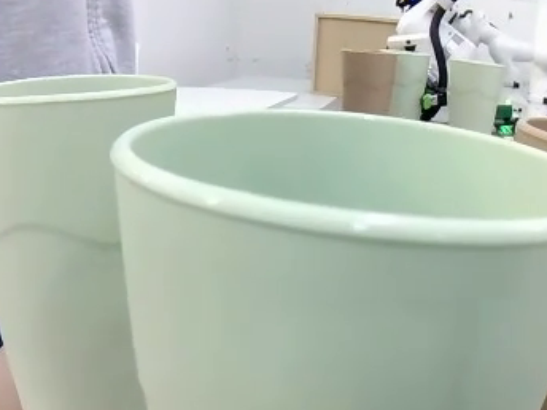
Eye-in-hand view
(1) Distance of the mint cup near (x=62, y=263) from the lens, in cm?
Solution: 18.8 cm.
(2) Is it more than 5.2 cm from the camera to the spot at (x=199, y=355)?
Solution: Yes.
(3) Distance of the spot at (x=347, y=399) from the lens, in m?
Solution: 0.064 m.
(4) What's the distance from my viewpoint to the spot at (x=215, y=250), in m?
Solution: 0.062 m.
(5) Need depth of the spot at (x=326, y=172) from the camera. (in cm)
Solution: 12.6 cm.
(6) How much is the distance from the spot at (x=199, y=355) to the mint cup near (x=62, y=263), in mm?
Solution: 135 mm.
